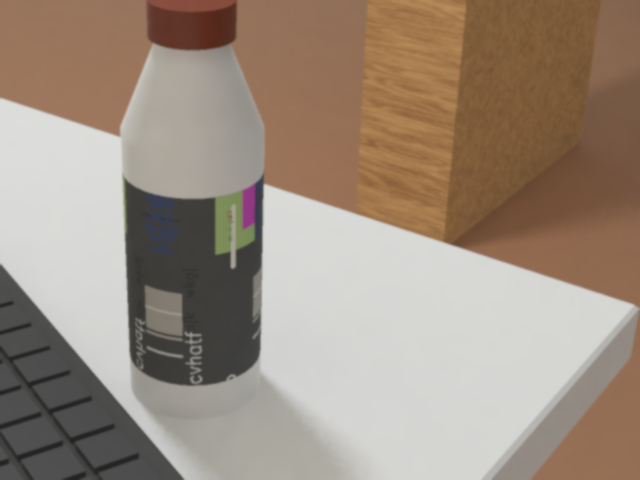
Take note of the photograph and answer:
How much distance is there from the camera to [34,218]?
0.597 metres

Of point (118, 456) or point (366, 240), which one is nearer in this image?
point (118, 456)

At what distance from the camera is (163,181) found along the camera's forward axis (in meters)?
0.415

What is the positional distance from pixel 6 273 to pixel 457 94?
1.491 m

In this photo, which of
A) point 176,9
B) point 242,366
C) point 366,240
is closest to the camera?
point 176,9

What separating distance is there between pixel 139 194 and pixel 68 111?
7.239 ft

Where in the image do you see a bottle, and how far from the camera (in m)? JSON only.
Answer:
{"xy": [193, 216], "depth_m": 0.420}

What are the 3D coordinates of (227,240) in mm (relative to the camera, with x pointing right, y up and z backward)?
(-32, 0, -429)

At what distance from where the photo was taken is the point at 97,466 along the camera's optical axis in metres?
0.406

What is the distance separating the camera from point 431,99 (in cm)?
198.1

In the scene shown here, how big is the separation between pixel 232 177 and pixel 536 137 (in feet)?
6.360

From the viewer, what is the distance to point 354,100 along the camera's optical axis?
8.801 feet

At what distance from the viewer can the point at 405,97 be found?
200.7 centimetres

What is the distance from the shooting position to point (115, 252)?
0.571 meters

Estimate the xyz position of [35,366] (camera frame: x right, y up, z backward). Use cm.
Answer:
(-10.5, -4.7, -45.6)

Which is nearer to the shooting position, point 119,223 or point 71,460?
point 71,460

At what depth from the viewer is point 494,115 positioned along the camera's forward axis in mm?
2101
